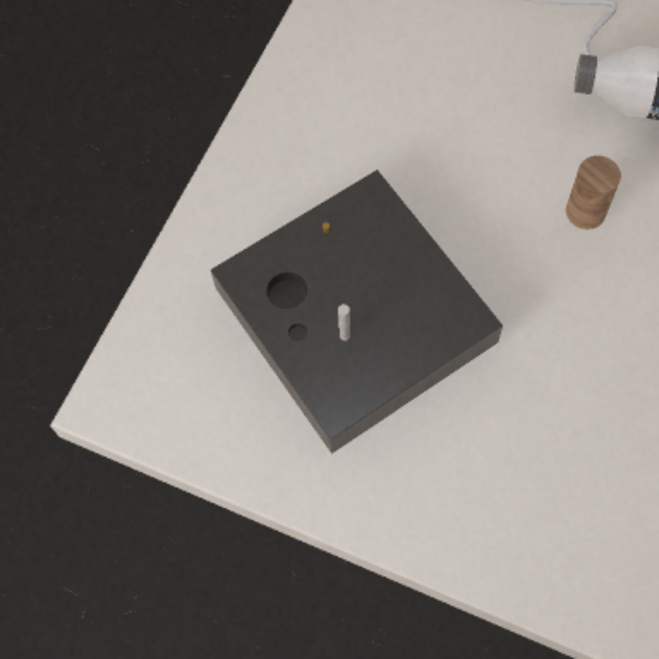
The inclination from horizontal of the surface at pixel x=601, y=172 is 0 deg.
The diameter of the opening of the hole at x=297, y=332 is 0.013m.
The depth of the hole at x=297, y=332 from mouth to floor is 0.005m.
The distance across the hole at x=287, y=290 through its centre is 0.029m.
